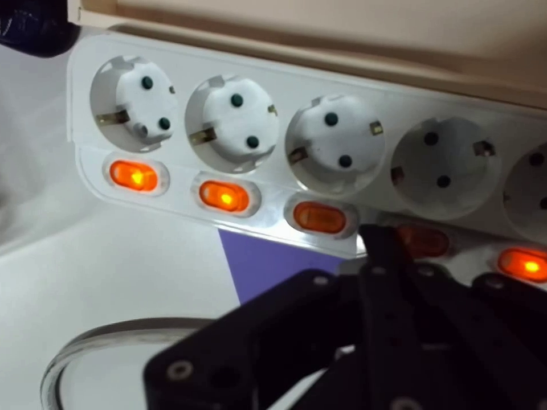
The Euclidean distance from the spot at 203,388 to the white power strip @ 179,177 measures 0.11 meters.
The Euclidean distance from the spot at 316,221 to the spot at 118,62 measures 0.10 meters.
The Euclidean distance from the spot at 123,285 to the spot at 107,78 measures 0.13 meters.
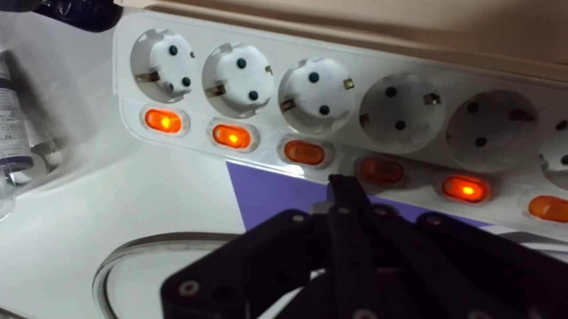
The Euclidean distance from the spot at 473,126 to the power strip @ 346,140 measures 0.07 meters.
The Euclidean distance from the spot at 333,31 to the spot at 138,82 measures 0.11 meters.
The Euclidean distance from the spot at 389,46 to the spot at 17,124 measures 0.25 meters.
